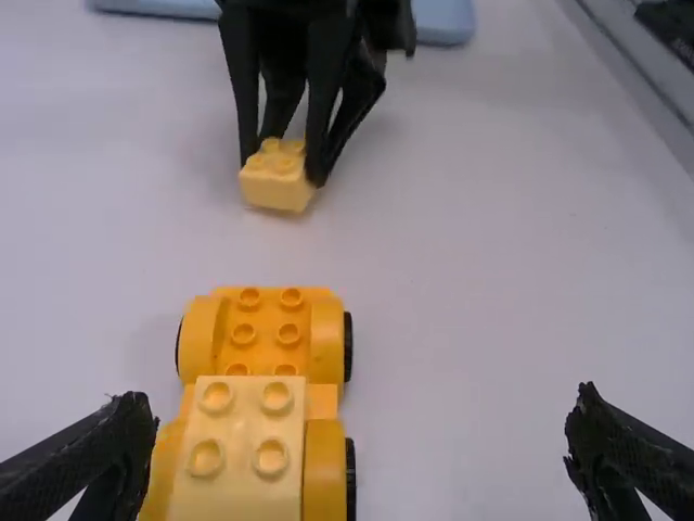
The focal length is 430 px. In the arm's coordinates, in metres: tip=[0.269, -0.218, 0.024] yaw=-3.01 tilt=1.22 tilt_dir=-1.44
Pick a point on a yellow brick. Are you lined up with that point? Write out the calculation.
Yellow brick: pixel (240, 471)
Spot straight below the gripper: (358, 470)
Offset right in the image ≈ -0.030 m
Offset up in the image ≈ -0.005 m
Image right, in the arm's axes = (cos(yaw), sin(yaw)) = (cos(-3.01), sin(-3.01)) = (-0.991, -0.131)
Image up, in the arm's axes = (-sin(yaw), cos(yaw)) = (0.131, -0.991)
Move = offset right × image right + offset up × image up = -0.030 × (-0.991, -0.131) + (-0.005) × (0.131, -0.991) = (0.029, 0.009) m
Target = tip + move = (0.269, -0.218) + (0.029, 0.009) = (0.298, -0.209) m
Length of the move = √(0.029² + 0.009²) = 0.030 m
Lined up (within 0.02 m)? 0.030 ≥ 0.02, so no
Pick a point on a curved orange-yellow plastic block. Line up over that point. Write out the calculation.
Curved orange-yellow plastic block: pixel (240, 331)
Spot straight below the gripper: (358, 470)
Offset right in the image ≈ -0.042 m
Offset up in the image ≈ 0.047 m
Image right, in the arm's axes = (cos(yaw), sin(yaw)) = (cos(-3.01), sin(-3.01)) = (-0.991, -0.131)
Image up, in the arm's axes = (-sin(yaw), cos(yaw)) = (0.131, -0.991)
Move = offset right × image right + offset up × image up = -0.042 × (-0.991, -0.131) + 0.047 × (0.131, -0.991) = (0.048, -0.041) m
Target = tip + move = (0.269, -0.218) + (0.048, -0.041) = (0.317, -0.259) m
Length of the move = √(0.048² + (-0.041)²) = 0.063 m
Lined up before the move (within 0.02 m)? 0.063 ≥ 0.02, so no
